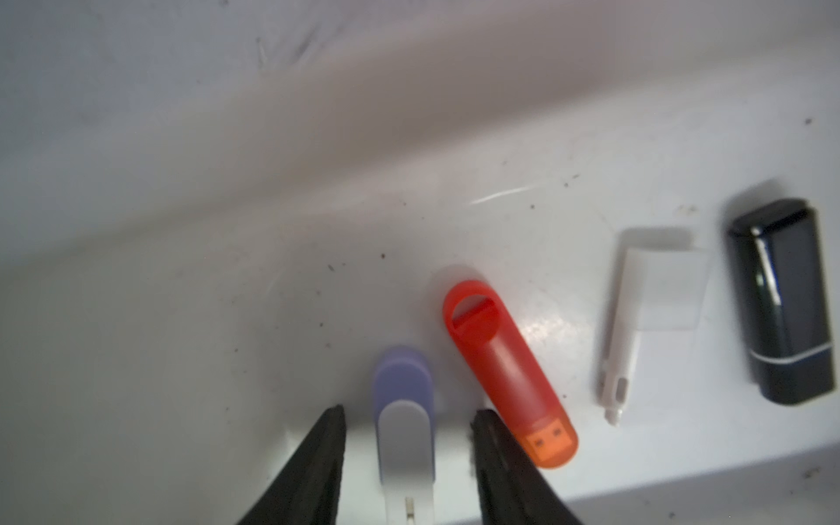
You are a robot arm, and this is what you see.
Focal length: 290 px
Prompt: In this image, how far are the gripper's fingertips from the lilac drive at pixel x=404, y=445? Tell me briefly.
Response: The separation between the fingertips and the lilac drive at pixel x=404, y=445 measures 15 mm.

